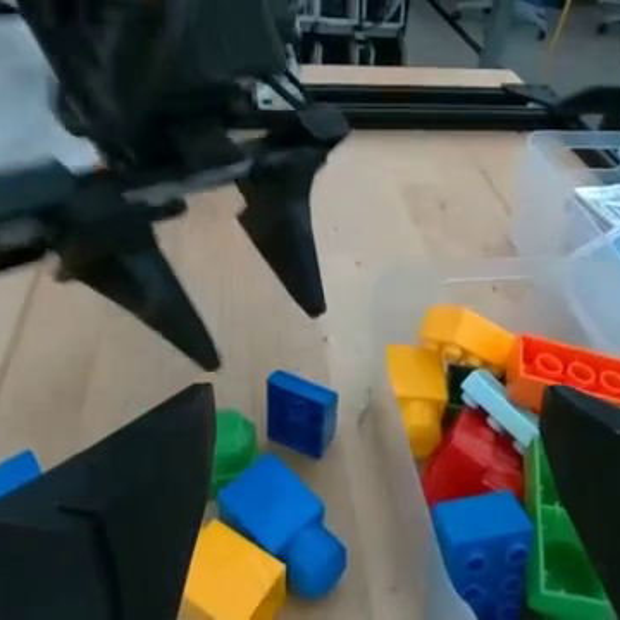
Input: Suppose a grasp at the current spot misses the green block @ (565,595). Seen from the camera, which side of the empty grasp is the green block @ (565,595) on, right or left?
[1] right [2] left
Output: 1
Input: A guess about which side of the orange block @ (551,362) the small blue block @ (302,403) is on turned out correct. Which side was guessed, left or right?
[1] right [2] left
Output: 2
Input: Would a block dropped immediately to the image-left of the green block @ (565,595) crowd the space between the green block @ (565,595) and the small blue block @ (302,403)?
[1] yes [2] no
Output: 1
